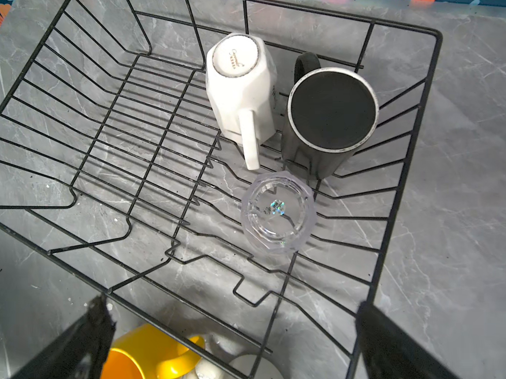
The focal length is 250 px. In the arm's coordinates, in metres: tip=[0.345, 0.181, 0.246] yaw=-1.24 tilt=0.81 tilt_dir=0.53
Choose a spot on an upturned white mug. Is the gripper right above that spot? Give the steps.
Upturned white mug: pixel (238, 87)
Spot straight below the gripper: (266, 276)
Error right in the image ~ -0.010 m
Error up in the image ~ 0.162 m
Image right, in the arm's axes = (cos(yaw), sin(yaw)) = (cos(-1.24), sin(-1.24)) = (0.325, -0.946)
Image up, in the arm's axes = (-sin(yaw), cos(yaw)) = (0.946, 0.325)
Move = error right * image right + error up * image up = -0.010 * (0.325, -0.946) + 0.162 * (0.946, 0.325) = (0.150, 0.062) m
Goal = tip + move = (0.345, 0.181) + (0.150, 0.062) = (0.495, 0.243) m
Length of the move = sqrt(0.150**2 + 0.062**2) = 0.162 m
Lined up (within 0.02 m)? 0.162 >= 0.02, so no
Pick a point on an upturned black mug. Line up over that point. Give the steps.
Upturned black mug: pixel (333, 110)
Spot straight below the gripper: (266, 276)
Error right in the image ~ 0.073 m
Error up in the image ~ 0.137 m
Image right, in the arm's axes = (cos(yaw), sin(yaw)) = (cos(-1.24), sin(-1.24)) = (0.325, -0.946)
Image up, in the arm's axes = (-sin(yaw), cos(yaw)) = (0.946, 0.325)
Move = error right * image right + error up * image up = 0.073 * (0.325, -0.946) + 0.137 * (0.946, 0.325) = (0.153, -0.025) m
Goal = tip + move = (0.345, 0.181) + (0.153, -0.025) = (0.498, 0.156) m
Length of the move = sqrt(0.153**2 + (-0.025)**2) = 0.155 m
Lined up before moving (within 0.02 m)? 0.155 >= 0.02, so no
